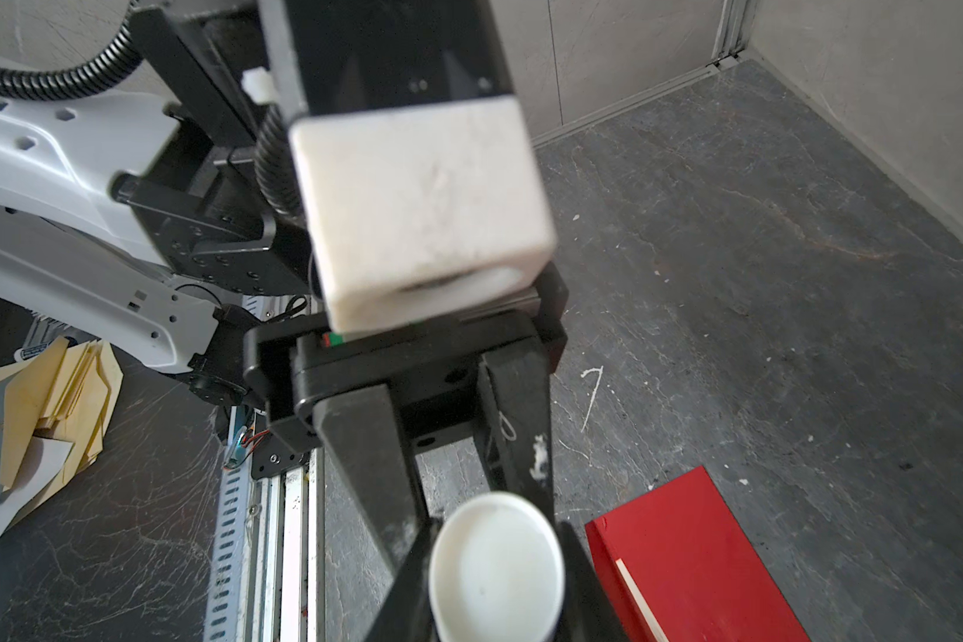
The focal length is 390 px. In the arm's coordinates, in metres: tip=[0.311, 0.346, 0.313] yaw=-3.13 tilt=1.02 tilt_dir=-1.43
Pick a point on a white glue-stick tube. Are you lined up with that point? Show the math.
White glue-stick tube: pixel (495, 576)
Where the gripper would land if it went straight down: (496, 538)
Offset right in the image ~ 0.006 m
Offset up in the image ~ -0.007 m
Image right, in the arm's axes = (cos(yaw), sin(yaw)) = (cos(-3.13), sin(-3.13)) = (-1.000, -0.012)
Image up, in the arm's axes = (-sin(yaw), cos(yaw)) = (0.012, -1.000)
Move = offset right * image right + offset up * image up = 0.006 * (-1.000, -0.012) + (-0.007) * (0.012, -1.000) = (-0.006, 0.007) m
New position = tip + move = (0.311, 0.346) + (-0.006, 0.007) = (0.305, 0.353) m
Length of the move = sqrt((-0.006)**2 + 0.007**2) = 0.009 m
Lined up (within 0.02 m)? 0.009 < 0.02, so yes
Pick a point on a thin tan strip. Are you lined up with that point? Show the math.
Thin tan strip: pixel (642, 606)
Where the gripper would land if it went straight down: (496, 538)
Offset right in the image ~ 0.058 m
Offset up in the image ~ -0.035 m
Image right, in the arm's axes = (cos(yaw), sin(yaw)) = (cos(-3.13), sin(-3.13)) = (-1.000, -0.012)
Image up, in the arm's axes = (-sin(yaw), cos(yaw)) = (0.012, -1.000)
Move = offset right * image right + offset up * image up = 0.058 * (-1.000, -0.012) + (-0.035) * (0.012, -1.000) = (-0.058, 0.034) m
New position = tip + move = (0.311, 0.346) + (-0.058, 0.034) = (0.253, 0.380) m
Length of the move = sqrt((-0.058)**2 + 0.034**2) = 0.067 m
Lined up (within 0.02 m)? 0.067 >= 0.02, so no
